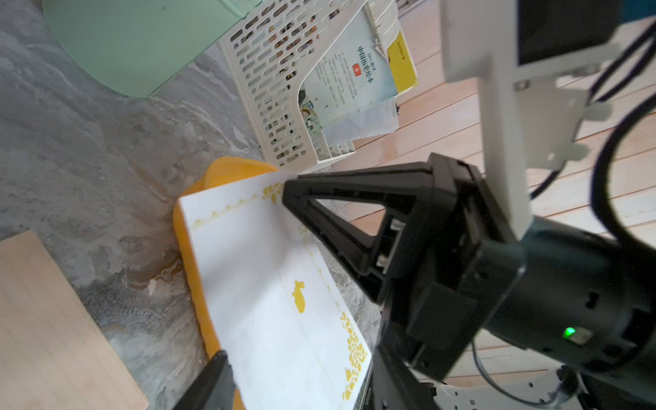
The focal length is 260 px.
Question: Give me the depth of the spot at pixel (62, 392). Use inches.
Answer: Maybe 5.5 in.

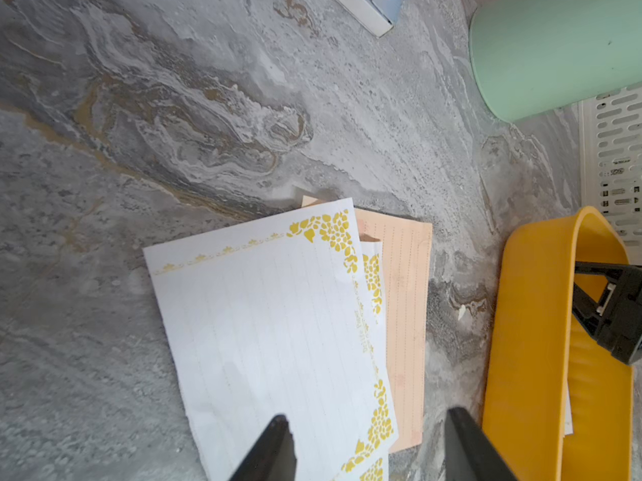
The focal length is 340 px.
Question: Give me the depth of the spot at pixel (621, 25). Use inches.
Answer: Maybe 7.5 in.

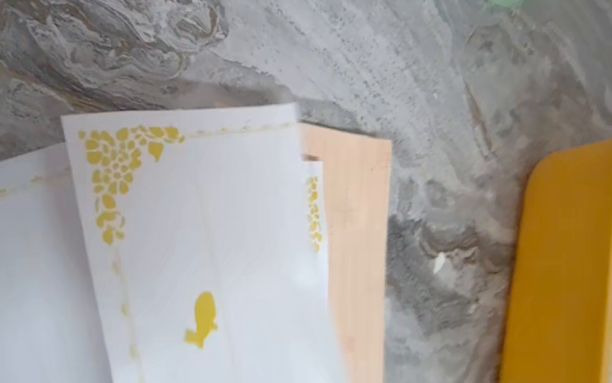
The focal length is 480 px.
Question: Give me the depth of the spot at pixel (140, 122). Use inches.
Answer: Maybe 6.7 in.

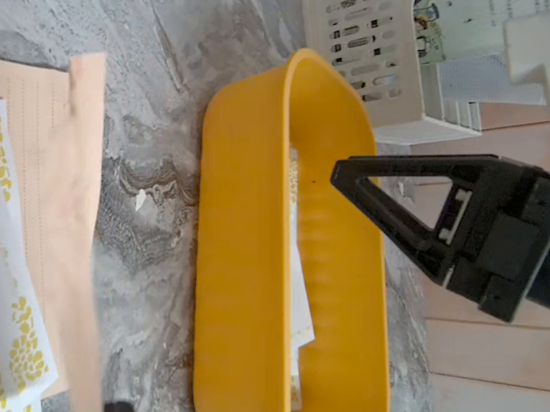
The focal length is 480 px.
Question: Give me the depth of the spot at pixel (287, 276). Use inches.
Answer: Maybe 10.2 in.

